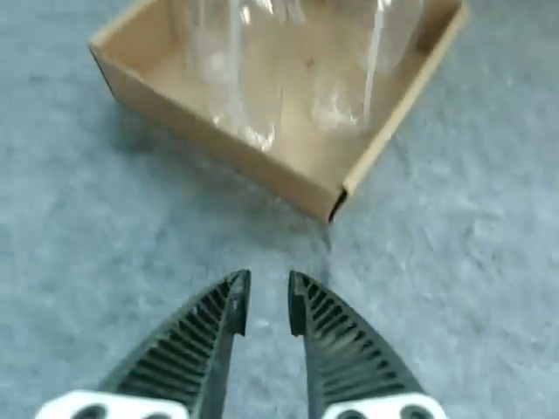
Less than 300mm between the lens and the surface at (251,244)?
yes
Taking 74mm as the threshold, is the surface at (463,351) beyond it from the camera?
yes
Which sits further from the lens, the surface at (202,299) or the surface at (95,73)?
the surface at (95,73)
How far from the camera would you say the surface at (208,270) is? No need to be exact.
193mm
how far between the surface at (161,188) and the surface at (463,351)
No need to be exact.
169mm
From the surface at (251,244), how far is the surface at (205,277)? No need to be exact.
27mm
